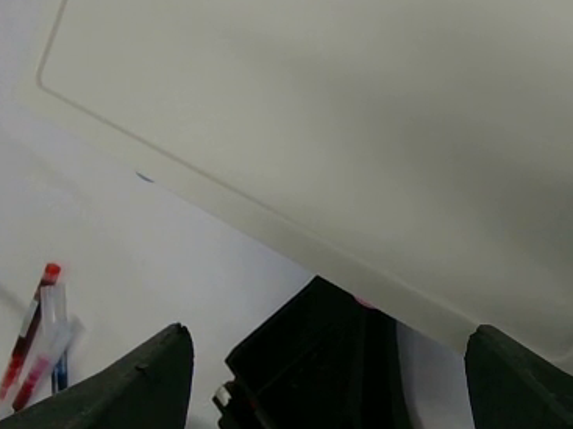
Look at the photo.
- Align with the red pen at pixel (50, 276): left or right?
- I'm going with left.
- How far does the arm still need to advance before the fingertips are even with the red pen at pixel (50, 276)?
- About 19.9 centimetres along the axis.
